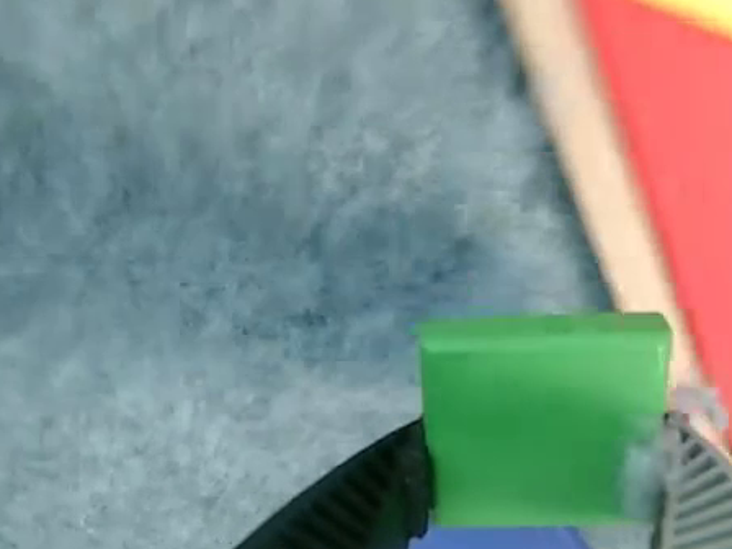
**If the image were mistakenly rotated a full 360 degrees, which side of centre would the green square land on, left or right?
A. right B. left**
A.

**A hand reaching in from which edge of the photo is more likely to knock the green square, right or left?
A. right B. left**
A.

